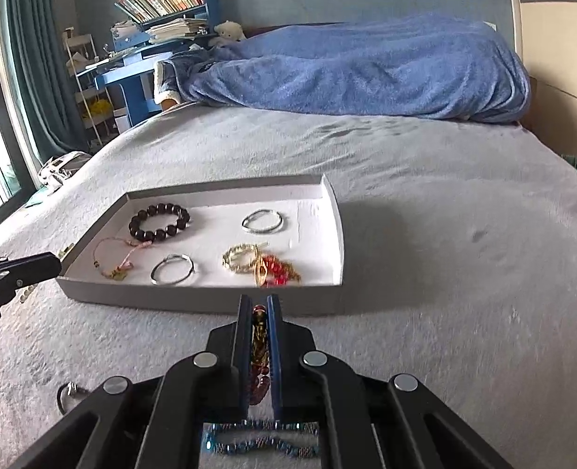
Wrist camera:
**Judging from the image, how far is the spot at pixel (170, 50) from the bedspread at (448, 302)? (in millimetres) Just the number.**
1583

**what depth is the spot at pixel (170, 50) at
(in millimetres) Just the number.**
1185

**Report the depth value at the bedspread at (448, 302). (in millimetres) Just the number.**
225

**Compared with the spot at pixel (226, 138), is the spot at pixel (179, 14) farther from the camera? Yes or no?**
Yes.

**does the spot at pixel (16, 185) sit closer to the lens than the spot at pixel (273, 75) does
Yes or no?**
No.

